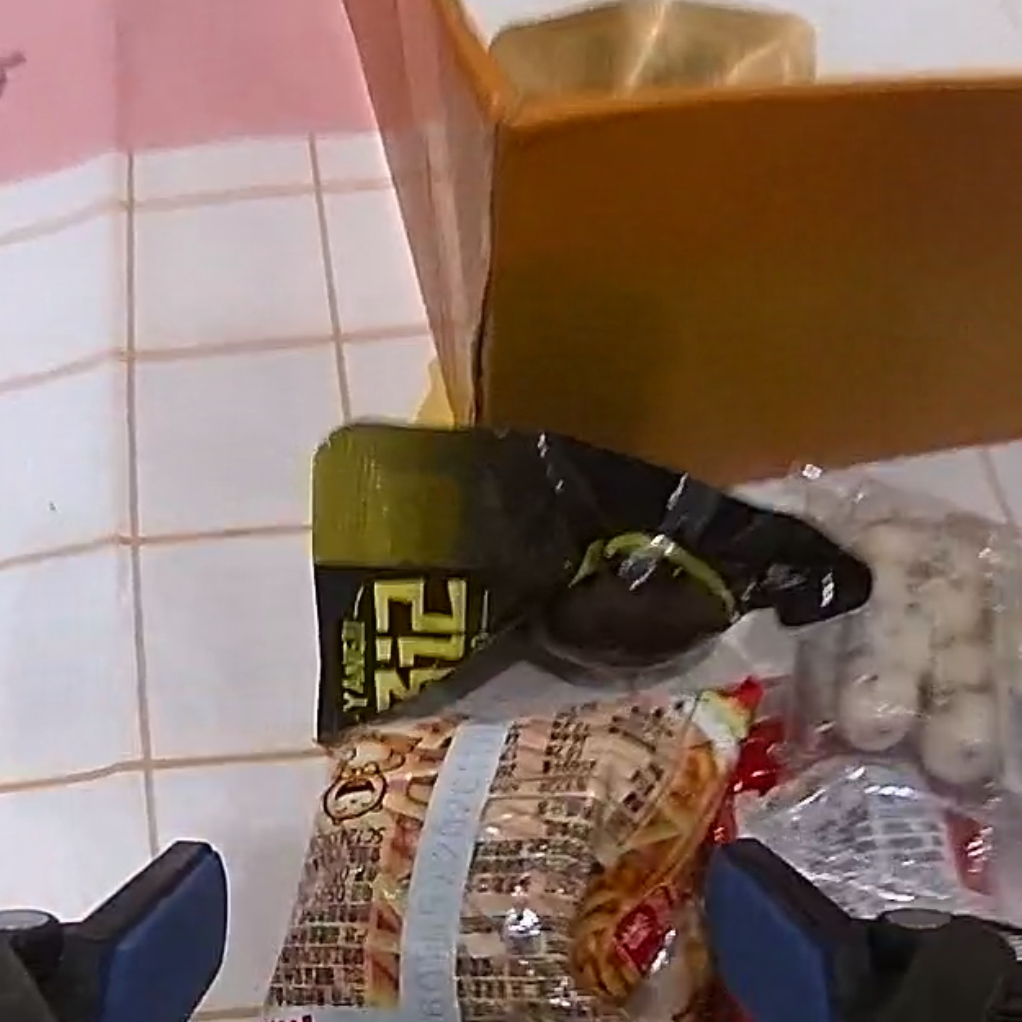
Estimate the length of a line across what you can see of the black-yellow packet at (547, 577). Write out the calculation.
Real size ≈ 9.6 cm
Edges: (314, 584), (869, 569)
Size in pixels = √((869 - 314)² + (584 - 569)²) = 555 px
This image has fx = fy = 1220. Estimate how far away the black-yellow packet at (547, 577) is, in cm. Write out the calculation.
Depth = focal length · real size / size in pixels = 1220 · 9.6 / 555 = 21.1 cm
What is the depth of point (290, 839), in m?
0.224
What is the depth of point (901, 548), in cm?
22.2
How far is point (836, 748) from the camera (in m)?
0.195
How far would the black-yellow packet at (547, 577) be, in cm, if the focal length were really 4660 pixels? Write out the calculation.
Depth = focal length · real size / size in pixels = 4660 · 9.6 / 555 = 80.6 cm
